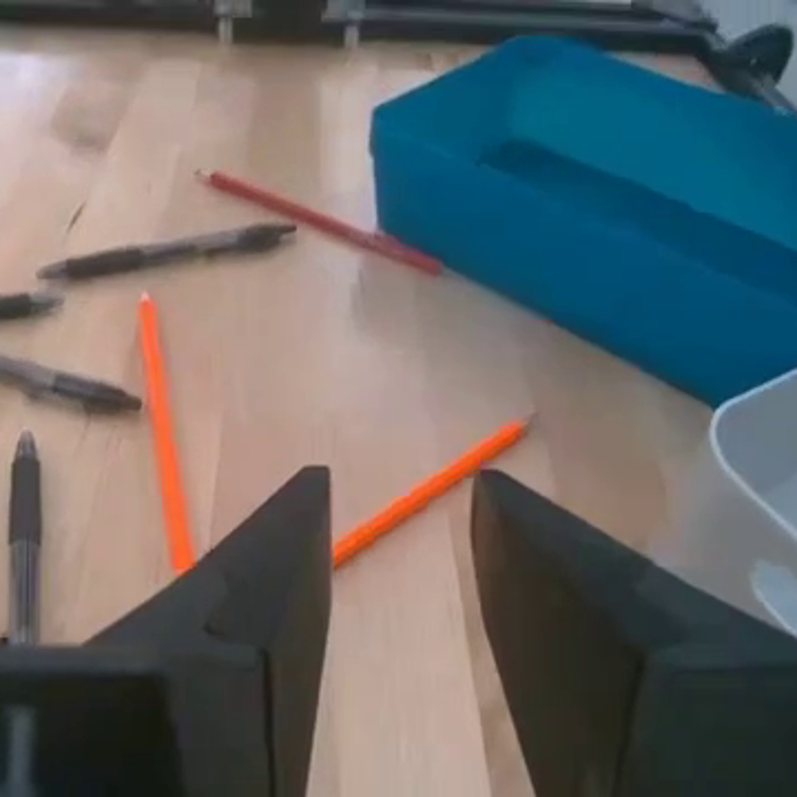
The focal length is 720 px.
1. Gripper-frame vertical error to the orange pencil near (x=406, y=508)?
Down by 8.7 cm.
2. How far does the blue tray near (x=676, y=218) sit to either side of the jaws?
Right by 20.2 cm.
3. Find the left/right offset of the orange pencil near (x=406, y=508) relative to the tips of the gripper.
Right by 1.7 cm.
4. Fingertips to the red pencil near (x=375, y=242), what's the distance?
32.0 cm.
